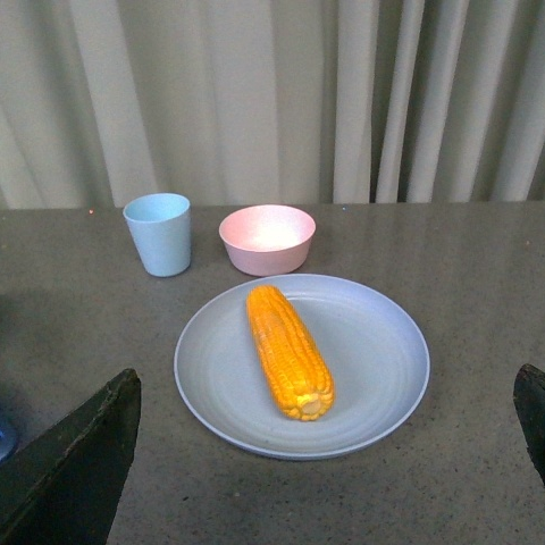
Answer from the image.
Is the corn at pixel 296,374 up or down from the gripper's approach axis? Down.
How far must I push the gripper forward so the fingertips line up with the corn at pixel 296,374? Approx. 19.1 cm.
